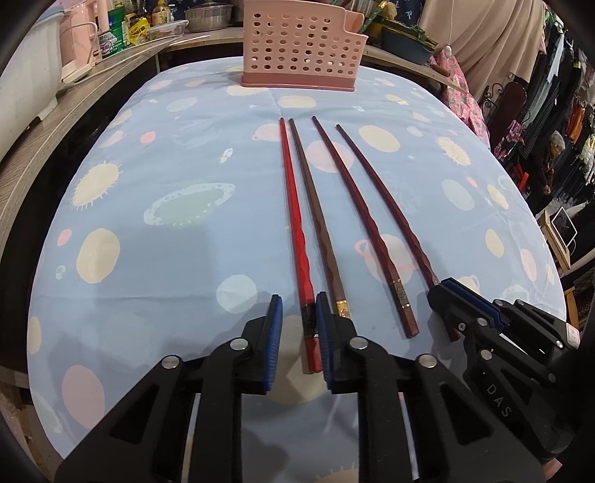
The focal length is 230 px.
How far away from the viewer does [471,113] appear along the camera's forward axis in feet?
2.328

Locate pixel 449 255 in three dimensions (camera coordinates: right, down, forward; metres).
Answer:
(0.128, 0.013, 0.163)

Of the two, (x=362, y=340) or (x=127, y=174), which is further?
(x=127, y=174)

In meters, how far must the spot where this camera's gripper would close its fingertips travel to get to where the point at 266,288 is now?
0.020

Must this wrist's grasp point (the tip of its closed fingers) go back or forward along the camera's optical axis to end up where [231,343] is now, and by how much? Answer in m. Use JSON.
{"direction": "back", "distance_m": 0.053}

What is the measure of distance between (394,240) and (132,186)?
0.225 m

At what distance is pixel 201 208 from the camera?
0.156m

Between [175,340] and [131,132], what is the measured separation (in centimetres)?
24.8

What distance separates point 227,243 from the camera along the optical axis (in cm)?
14.5

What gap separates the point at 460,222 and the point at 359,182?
113mm

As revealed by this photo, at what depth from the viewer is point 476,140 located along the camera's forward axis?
31.9 centimetres

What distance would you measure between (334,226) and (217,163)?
113 millimetres

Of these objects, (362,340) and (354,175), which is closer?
(362,340)

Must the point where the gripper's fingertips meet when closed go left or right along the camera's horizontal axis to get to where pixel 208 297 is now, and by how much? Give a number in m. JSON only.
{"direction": "left", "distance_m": 0.053}

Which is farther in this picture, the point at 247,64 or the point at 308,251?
the point at 247,64

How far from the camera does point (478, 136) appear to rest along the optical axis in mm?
747

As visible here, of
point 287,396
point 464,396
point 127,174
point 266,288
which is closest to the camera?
point 464,396

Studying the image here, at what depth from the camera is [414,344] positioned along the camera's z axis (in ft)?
0.405

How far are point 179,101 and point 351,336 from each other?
1.098 feet

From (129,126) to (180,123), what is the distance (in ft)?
0.278

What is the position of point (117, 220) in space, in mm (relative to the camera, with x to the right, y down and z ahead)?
(-144, -16, 140)

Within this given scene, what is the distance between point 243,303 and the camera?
12.7 cm

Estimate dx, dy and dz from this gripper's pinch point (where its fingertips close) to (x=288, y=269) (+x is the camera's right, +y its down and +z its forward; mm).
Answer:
(-6, -17, 11)

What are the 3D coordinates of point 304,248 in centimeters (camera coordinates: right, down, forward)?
(0.4, 0.5, 14.9)

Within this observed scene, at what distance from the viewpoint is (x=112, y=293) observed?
11.3 cm

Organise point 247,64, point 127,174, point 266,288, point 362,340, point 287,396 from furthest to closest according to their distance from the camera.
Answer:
1. point 247,64
2. point 127,174
3. point 266,288
4. point 287,396
5. point 362,340

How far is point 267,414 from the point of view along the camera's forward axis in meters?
0.095
